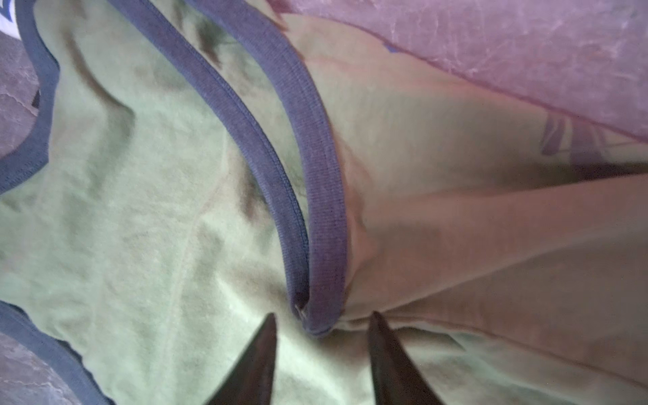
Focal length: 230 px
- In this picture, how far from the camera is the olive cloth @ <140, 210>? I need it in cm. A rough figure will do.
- 13 cm
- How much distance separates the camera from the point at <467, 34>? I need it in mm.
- 128 mm
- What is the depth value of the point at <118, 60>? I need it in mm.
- 137 mm
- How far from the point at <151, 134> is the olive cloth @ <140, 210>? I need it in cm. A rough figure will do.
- 4 cm
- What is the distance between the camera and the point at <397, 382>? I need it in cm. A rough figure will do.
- 6 cm
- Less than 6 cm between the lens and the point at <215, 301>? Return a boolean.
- False
